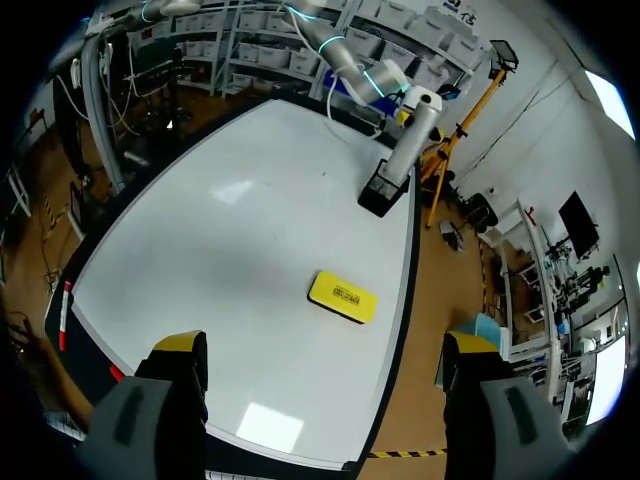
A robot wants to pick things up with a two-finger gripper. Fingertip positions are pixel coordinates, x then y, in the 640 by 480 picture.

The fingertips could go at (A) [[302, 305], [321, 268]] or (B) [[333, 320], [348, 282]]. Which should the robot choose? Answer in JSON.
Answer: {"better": "B", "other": "off_balance"}

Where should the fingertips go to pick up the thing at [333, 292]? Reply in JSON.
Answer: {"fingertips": [[338, 326], [347, 278]]}

